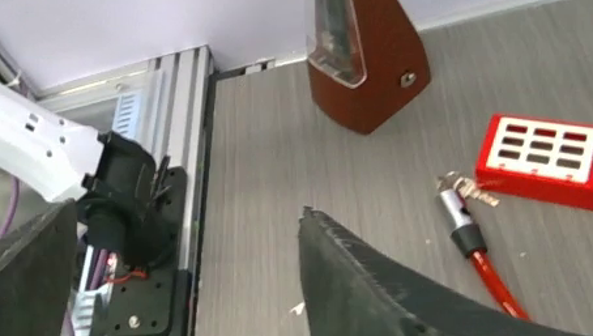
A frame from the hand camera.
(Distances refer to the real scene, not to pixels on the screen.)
Operator: Distance, the spot at pixel <444, 157> to the spot at pixel <452, 89>?
Robot: 88 millimetres
Operator: At what distance from the camera does the spot at pixel <430, 199> appear?
Robot: 554 millimetres
Operator: Say the depth of the spot at pixel <371, 37>.
Robot: 549 millimetres
Operator: Identify whichever of the spot at pixel <272, 153> and the spot at pixel <102, 164> lies farther from the camera.
Robot: the spot at pixel <272, 153>
Operator: Please compare the spot at pixel <37, 335> and the spot at pixel <444, 157> and say which is nearer to the camera.
Robot: the spot at pixel <37, 335>
Operator: I'd like the distance from the camera to the spot at pixel <452, 89>.
Robot: 624 millimetres
